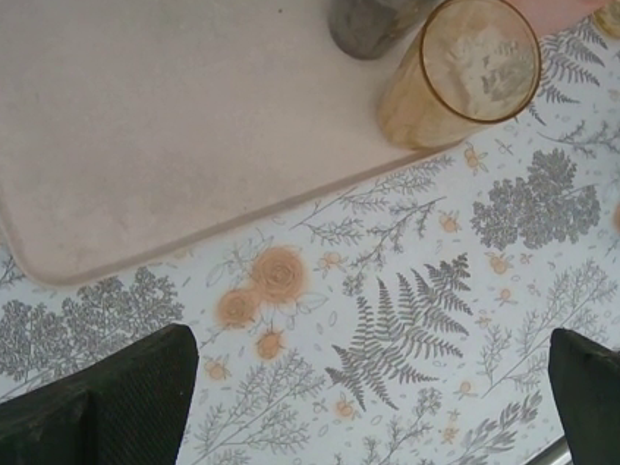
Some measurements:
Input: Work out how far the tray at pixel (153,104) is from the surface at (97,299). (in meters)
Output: 0.155 meters.
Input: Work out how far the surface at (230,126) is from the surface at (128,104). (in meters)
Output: 0.078 meters.
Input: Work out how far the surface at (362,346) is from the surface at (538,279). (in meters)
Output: 0.173 meters.
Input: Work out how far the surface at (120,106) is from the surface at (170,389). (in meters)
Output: 0.367 meters.
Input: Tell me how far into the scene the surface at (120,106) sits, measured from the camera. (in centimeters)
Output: 45.7 centimeters.
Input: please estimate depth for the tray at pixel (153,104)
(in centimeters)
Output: 46.1 centimeters.
